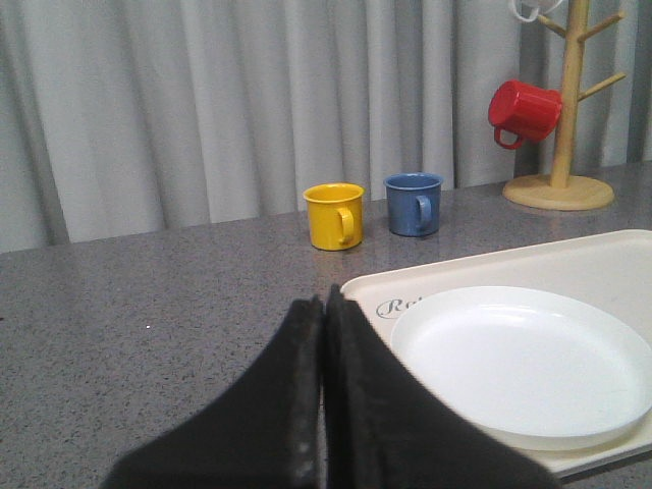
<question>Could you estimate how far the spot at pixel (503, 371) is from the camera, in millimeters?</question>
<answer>383</answer>
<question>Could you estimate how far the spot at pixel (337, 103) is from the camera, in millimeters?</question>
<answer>777</answer>
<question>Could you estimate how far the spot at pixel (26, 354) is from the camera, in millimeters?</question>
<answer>461</answer>
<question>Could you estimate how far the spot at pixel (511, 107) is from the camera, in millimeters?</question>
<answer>694</answer>
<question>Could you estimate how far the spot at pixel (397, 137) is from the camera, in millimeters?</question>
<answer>803</answer>
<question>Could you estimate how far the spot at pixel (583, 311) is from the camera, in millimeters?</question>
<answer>420</answer>
